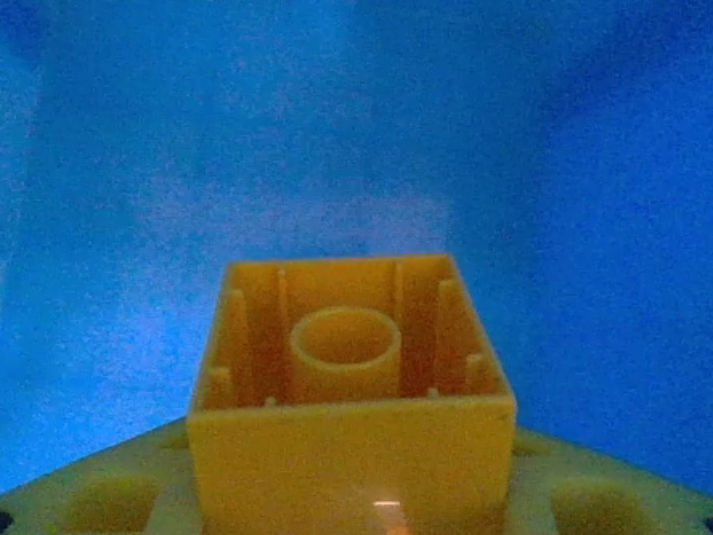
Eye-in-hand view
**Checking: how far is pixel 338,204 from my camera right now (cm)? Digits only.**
15.2

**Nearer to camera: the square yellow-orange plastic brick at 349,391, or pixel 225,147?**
square yellow-orange plastic brick at 349,391

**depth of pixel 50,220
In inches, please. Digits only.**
5.7

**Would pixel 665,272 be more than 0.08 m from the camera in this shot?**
yes

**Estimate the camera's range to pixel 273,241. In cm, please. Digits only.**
15.0

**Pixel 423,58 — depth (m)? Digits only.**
0.155

